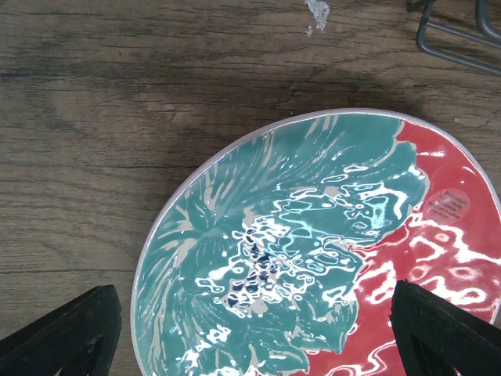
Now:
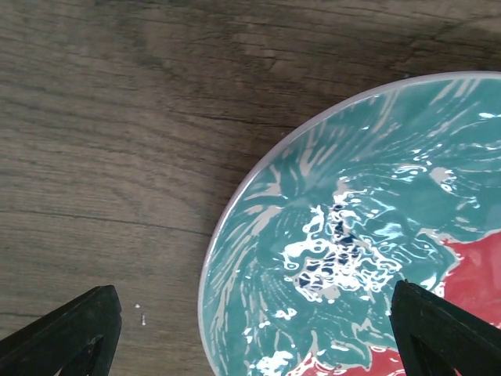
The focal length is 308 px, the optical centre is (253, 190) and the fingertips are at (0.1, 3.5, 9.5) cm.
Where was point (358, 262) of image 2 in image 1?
[278, 277]
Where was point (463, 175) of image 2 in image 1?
[351, 190]
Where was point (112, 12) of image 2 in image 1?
[19, 87]
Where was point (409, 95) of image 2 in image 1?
[283, 133]
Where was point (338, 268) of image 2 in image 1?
[261, 284]
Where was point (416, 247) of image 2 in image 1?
[326, 255]
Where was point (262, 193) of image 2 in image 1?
[175, 229]
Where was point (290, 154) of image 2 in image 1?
[192, 194]
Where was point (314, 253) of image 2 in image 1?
[236, 274]
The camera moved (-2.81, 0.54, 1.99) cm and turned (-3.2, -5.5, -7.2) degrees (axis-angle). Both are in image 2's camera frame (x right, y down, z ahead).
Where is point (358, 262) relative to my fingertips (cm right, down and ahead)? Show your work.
In image 1: (278, 277)
Lens distortion: small
With the camera's turn undone = (278, 277) rotated by (3.2, 5.5, 7.2) degrees = (297, 264)
Disparity in x = 297 - 358 = -61 px
Pixels from centre = 297 - 253 = 44 px
Depth = (focal length × move right - pixels from centre × move ahead) / disparity = (308 × (-2.81) - 44 × 1.99) / (-61) = (-865.48 - 87.56) / (-61) = -953.04 / (-61) = 15.6 cm
Right of the camera = (x - centre x) × depth / focal length = (358 - 253) × 15.6 / 308 = 5.3 cm
Down from the camera = (y - centre y) × depth / focal length = (262 - 190) × 15.6 / 308 = 3.6 cm
Offset = (right, down, depth) - fingertips = (5.3, 3.6, 15.6) - (0.1, 3.5, 9.5) = (5.2, 0.1, 6.1) cm
Would closing now pinch that exact spot? no
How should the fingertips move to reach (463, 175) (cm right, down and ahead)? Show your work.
In image 1: (351, 190)
Lens distortion: small
With the camera's turn undone = (351, 190) rotated by (3.2, 5.5, 7.2) degrees = (385, 187)
Disparity in x = 385 - 463 = -78 px
Pixels from centre = 385 - 253 = 132 px
Depth = (focal length × move right - pixels from centre × move ahead) / disparity = (308 × (-2.81) - 132 × 1.99) / (-78) = (-865.48 - 262.68) / (-78) = -1128.16 / (-78) = 14.5 cm
Right of the camera = (x - centre x) × depth / focal length = (463 - 253) × 14.5 / 308 = 9.9 cm
Down from the camera = (y - centre y) × depth / focal length = (175 - 190) × 14.5 / 308 = -0.7 cm
Offset = (right, down, depth) - fingertips = (9.9, -0.7, 14.5) - (0.1, 3.5, 9.5) = (9.8, -4.2, 5.0) cm
Would closing now pinch that exact spot? no
